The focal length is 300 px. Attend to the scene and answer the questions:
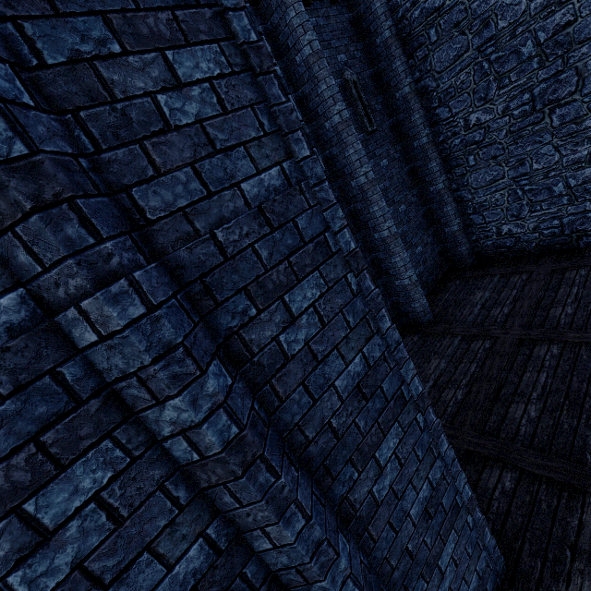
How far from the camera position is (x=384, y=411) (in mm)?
2436

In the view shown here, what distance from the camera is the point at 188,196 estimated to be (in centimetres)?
161

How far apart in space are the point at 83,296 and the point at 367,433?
6.90ft

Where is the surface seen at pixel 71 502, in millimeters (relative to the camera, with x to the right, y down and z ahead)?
(-952, 882, 1257)

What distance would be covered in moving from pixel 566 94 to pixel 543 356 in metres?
6.08

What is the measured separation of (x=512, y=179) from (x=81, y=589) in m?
11.0

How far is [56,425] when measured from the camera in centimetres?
124

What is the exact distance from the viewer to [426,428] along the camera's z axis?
2.76m

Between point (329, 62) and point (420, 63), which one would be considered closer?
point (329, 62)

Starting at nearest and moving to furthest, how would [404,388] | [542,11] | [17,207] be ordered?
[17,207] < [404,388] < [542,11]

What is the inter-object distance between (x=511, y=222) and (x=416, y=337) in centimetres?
471

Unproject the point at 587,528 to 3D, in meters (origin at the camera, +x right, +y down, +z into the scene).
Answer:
(3.48, 2.78, 3.52)

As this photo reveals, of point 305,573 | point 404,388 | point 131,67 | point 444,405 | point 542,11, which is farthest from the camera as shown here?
point 542,11

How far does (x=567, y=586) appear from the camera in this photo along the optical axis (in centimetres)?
323

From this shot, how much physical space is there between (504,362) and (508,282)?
11.2 ft

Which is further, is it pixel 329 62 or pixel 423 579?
pixel 329 62

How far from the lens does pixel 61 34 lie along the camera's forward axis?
132 centimetres

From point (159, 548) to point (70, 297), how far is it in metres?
1.27

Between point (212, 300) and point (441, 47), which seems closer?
point (212, 300)

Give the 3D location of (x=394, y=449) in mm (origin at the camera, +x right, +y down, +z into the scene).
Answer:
(836, 1295, 2488)

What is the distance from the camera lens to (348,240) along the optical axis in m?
2.28

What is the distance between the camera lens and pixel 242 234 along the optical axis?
177cm

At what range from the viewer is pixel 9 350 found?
1.17m
